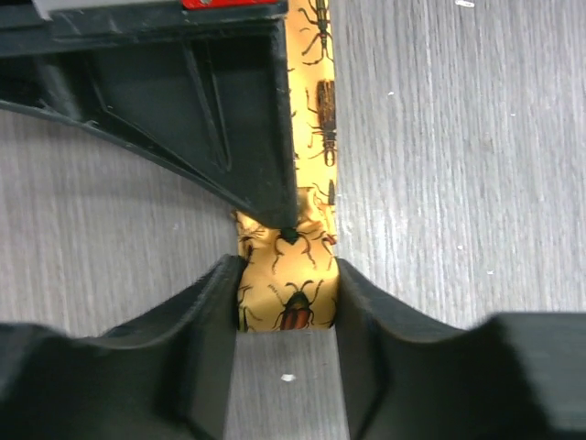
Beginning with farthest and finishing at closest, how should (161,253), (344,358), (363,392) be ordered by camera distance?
(161,253) → (344,358) → (363,392)

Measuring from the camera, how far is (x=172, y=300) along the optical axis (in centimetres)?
9.8

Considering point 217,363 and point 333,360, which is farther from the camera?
point 333,360

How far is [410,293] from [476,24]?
0.126 metres

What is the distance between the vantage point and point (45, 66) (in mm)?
88

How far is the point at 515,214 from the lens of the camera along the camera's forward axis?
0.164 meters

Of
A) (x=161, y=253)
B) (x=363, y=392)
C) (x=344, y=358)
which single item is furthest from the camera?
(x=161, y=253)

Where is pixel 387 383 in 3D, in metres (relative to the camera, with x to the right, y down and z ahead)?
(0.018, 0.031, 0.069)

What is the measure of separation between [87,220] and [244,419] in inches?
4.29

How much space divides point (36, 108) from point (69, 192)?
0.221ft

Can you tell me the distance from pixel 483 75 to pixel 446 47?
0.022 m

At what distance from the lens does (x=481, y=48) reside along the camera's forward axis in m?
0.162

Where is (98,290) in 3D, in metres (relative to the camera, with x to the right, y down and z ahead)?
(-0.083, 0.029, 0.152)

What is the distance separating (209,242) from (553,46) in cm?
18.1

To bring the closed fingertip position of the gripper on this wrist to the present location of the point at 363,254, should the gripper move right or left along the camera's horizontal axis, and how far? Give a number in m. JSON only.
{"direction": "right", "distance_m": 0.034}

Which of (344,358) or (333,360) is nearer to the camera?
(344,358)

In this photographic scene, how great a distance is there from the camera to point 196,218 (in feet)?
0.507

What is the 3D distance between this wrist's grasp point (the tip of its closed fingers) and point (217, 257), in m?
0.030

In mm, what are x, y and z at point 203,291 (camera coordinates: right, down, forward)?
(-26, 20, 104)

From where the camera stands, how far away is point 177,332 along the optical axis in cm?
7.1

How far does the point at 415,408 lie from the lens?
60 millimetres

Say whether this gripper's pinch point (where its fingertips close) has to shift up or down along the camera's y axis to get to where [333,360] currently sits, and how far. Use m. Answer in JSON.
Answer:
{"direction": "down", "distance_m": 0.043}

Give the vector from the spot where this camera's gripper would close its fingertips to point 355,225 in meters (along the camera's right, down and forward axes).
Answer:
(0.031, -0.017, 0.010)

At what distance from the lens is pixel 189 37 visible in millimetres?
81

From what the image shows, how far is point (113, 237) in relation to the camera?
0.152m

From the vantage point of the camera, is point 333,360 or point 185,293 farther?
point 333,360

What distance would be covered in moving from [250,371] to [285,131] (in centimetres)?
10.6
